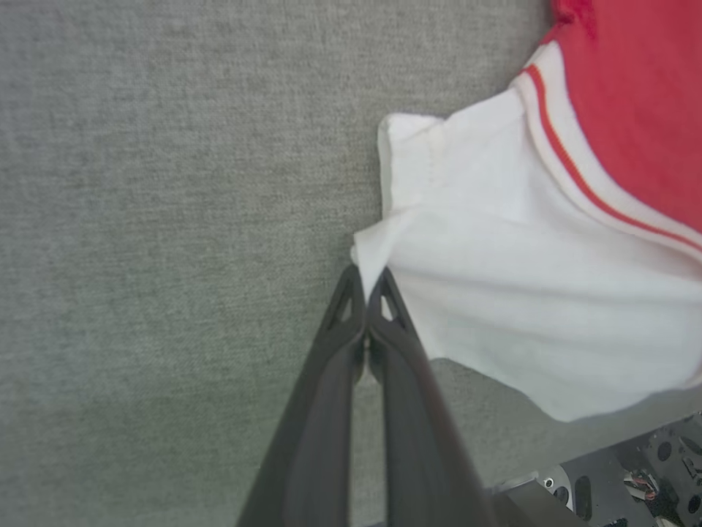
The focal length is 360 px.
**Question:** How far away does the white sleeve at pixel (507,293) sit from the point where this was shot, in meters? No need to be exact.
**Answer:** 0.12 m

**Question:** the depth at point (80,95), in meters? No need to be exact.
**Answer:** 0.09 m

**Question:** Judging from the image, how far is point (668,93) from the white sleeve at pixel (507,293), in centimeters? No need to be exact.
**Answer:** 10 cm

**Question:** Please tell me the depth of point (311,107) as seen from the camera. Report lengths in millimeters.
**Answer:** 103 mm

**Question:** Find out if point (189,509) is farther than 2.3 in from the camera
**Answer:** Yep

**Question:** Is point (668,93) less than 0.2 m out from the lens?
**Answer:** Yep

